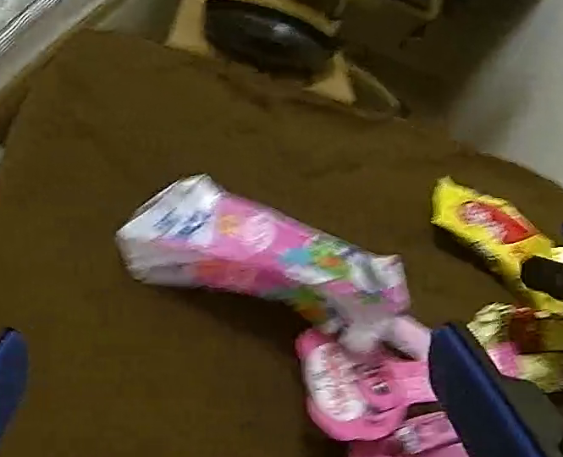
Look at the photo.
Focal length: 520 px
> How far is the pink milk carton @ <256, 254> from me, looking through this camera?
A. 582 millimetres
B. 354 millimetres
C. 215 millimetres
D. 959 millimetres
C.
> How far is the pink wrappers @ <400, 440> from me, looking through this camera?
A. 186 millimetres
B. 406 millimetres
A.
> How far is the brown-covered table @ <163, 415> from me, looking through this camera?
A. 442 millimetres
B. 169 millimetres
C. 715 millimetres
D. 274 millimetres
B.
